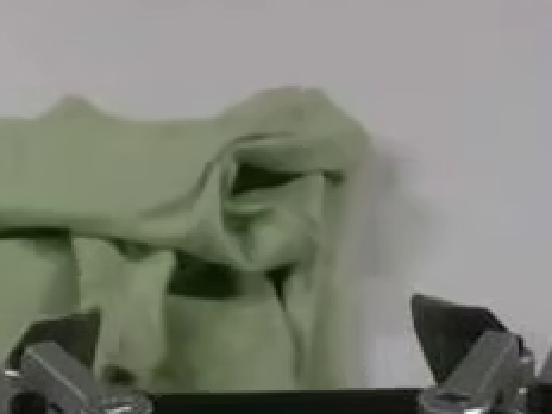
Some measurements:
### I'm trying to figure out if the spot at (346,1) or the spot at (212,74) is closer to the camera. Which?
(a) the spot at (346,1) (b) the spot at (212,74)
(b)

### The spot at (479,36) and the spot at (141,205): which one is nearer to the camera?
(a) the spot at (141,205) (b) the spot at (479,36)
(a)

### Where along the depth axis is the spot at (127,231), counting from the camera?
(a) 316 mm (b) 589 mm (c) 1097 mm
(a)

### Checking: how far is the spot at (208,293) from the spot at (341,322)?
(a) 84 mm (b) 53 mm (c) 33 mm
(b)

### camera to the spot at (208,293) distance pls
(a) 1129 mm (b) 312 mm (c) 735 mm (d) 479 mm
(b)

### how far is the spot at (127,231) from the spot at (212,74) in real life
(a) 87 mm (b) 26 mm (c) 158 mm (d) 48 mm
(c)

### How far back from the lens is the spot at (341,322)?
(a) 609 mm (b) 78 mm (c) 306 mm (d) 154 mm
(c)

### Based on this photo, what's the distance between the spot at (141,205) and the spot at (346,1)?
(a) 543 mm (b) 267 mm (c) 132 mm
(b)

